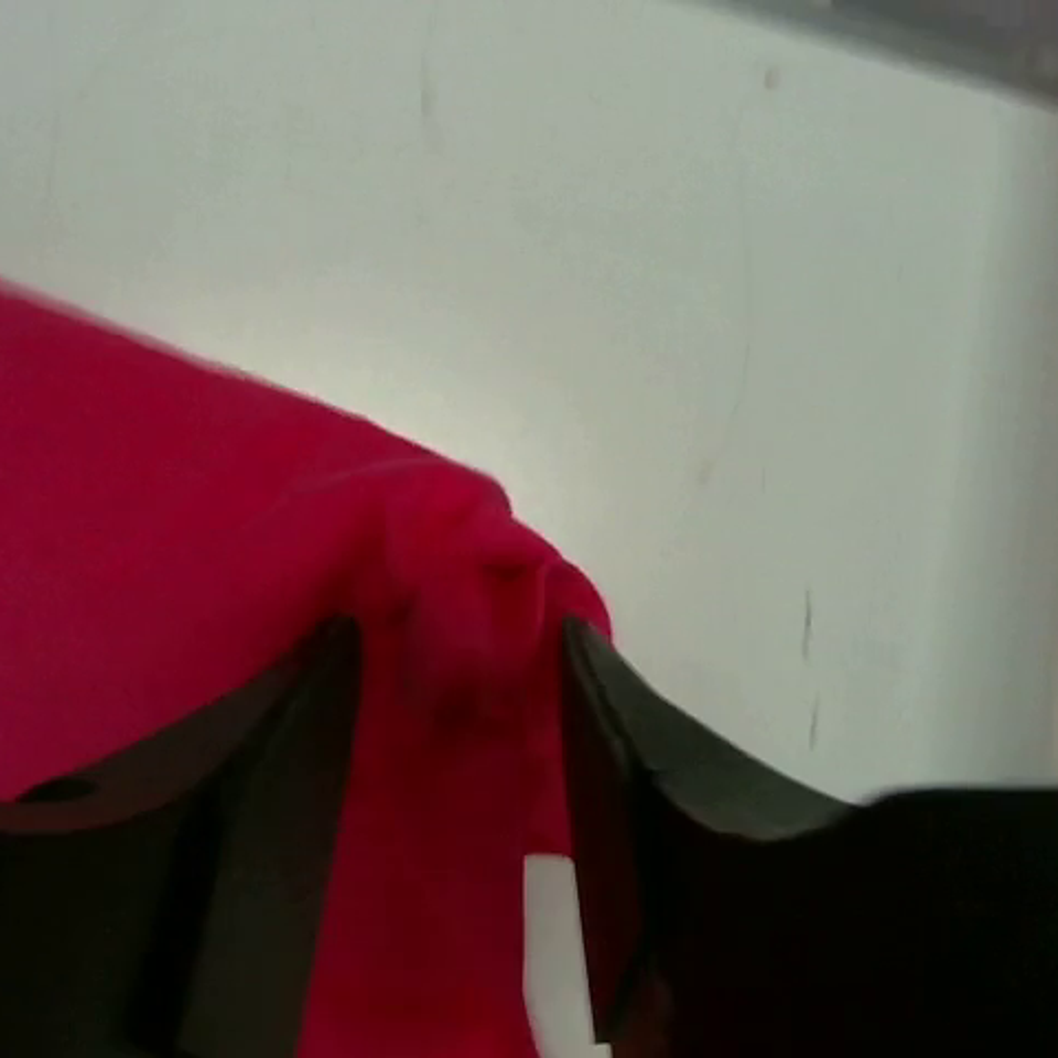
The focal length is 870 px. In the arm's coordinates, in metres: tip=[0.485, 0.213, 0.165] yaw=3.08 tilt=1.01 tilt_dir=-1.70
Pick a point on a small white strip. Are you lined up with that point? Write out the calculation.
Small white strip: at (549, 951)
Going straight down, the gripper lands at: (420, 641)
Offset right in the image ≈ 0.045 m
Offset up in the image ≈ -0.103 m
Image right, in the arm's axes = (cos(yaw), sin(yaw)) = (cos(3.08), sin(3.08)) = (-0.998, 0.062)
Image up, in the arm's axes = (-sin(yaw), cos(yaw)) = (-0.062, -0.998)
Move = offset right × image right + offset up × image up = 0.045 × (-0.998, 0.062) + (-0.103) × (-0.062, -0.998) = (-0.039, 0.106) m
New position = tip + move = (0.485, 0.213) + (-0.039, 0.106) = (0.446, 0.319) m
Distance to move = √((-0.039)² + 0.106²) = 0.113 m
Lined up (within 0.02 m)? 0.113 ≥ 0.02, so no
